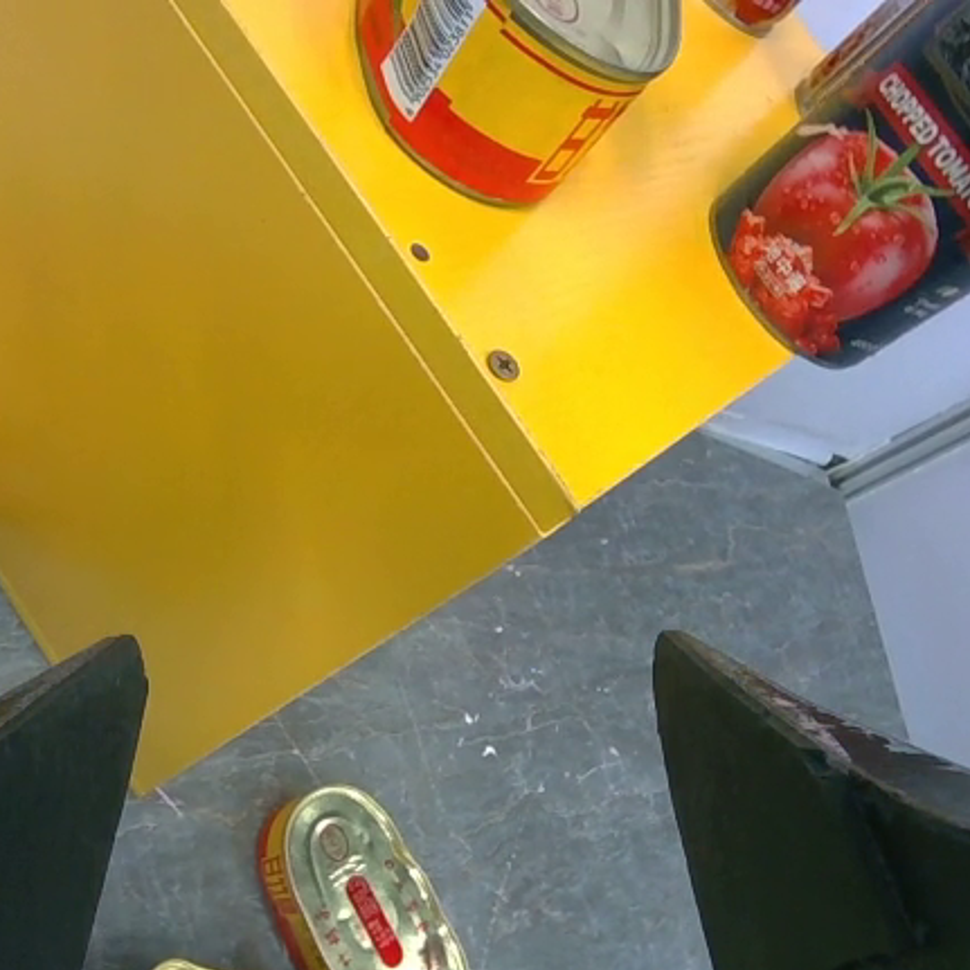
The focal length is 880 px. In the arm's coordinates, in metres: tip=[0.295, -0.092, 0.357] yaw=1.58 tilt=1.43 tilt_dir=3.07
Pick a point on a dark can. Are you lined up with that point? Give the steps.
Dark can: at (885, 208)
Spot straight below the gripper: (22, 904)
Offset right in the picture ≈ 0.123 m
Offset up in the picture ≈ 0.135 m
Picture right, in the arm's axes = (cos(yaw), sin(yaw)) = (cos(1.58), sin(1.58)) = (-0.009, 1.000)
Picture up, in the arm's axes = (-sin(yaw), cos(yaw)) = (-1.000, -0.009)
Move = offset right · picture right + offset up · picture up = 0.123 · (-0.009, 1.000) + 0.135 · (-1.000, -0.009) = (-0.136, 0.122) m
New position = tip + move = (0.295, -0.092) + (-0.136, 0.122) = (0.159, 0.030) m
Length of the move = √((-0.136)² + 0.122²) = 0.183 m
Lined up (within 0.02 m)? 0.183 ≥ 0.02, so no
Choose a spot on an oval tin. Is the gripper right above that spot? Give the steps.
Oval tin: at (361, 921)
Spot straight below the gripper: (22, 904)
Offset right in the picture ≈ 0.159 m
Offset up in the picture ≈ -0.002 m
Picture right, in the arm's axes = (cos(yaw), sin(yaw)) = (cos(1.58), sin(1.58)) = (-0.009, 1.000)
Picture up, in the arm's axes = (-sin(yaw), cos(yaw)) = (-1.000, -0.009)
Move = offset right · picture right + offset up · picture up = 0.159 · (-0.009, 1.000) + (-0.002) · (-1.000, -0.009) = (0.001, 0.159) m
New position = tip + move = (0.295, -0.092) + (0.001, 0.159) = (0.296, 0.067) m
Length of the move = √(0.001² + 0.159²) = 0.159 m
Lined up (within 0.02 m)? 0.159 ≥ 0.02, so no
